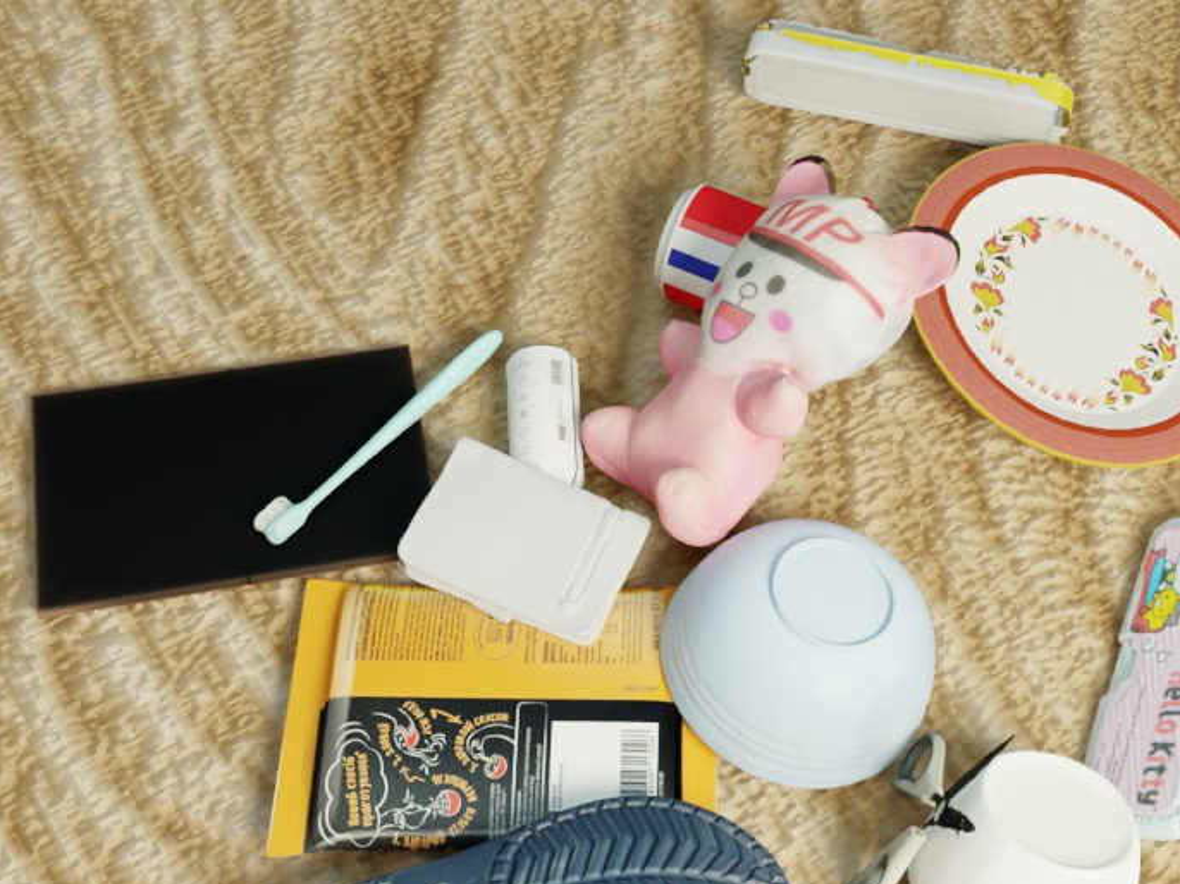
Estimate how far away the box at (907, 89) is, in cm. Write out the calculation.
Endpoints: (745, 56), (1069, 120)
Real size ≈ 21.1 cm
Apparent size = √((1069 − 745)² + (120 − 56)²) = 330 px
Focal length ≈ 1580 px
Depth = focal length × real size ÷ apparent size = 1580 × 21.1 ÷ 330 = 101.0 cm
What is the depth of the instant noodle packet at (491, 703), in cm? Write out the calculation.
Endpoints: (278, 765), (716, 762)
Real size ≈ 22.9 cm
Apparent size = √((716 − 278)² + (765 − 762)²) = 438 px
Depth = focal length × real size ÷ apparent size = 1580 × 22.9 ÷ 438 = 82.6 cm
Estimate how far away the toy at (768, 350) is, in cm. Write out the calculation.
Endpoints: (939, 230), (677, 541)
Real size ≈ 21.9 cm
Apparent size = √((939 − 677)² + (541 − 230)²) = 407 px
Depth = focal length × real size ÷ apparent size = 1580 × 21.9 ÷ 407 = 85.0 cm
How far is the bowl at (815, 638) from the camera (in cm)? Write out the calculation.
Endpoints: (660, 654), (937, 654)
Real size ≈ 14.4 cm
Apparent size = 937 − 660 = 277 px
Depth = focal length × real size ÷ apparent size = 1580 × 14.4 ÷ 277 = 82.1 cm
